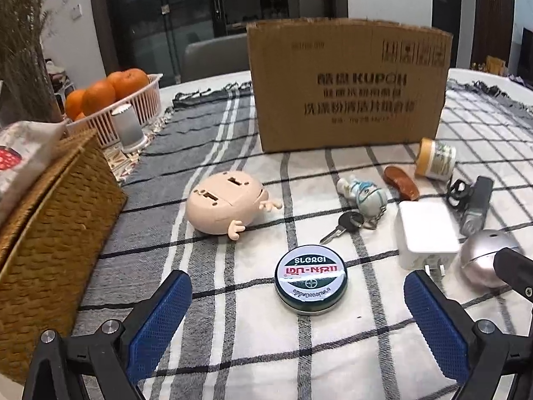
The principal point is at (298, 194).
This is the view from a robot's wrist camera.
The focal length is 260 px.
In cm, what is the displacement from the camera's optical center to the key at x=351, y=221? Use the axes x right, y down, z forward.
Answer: (4.4, 1.9, 21.0)
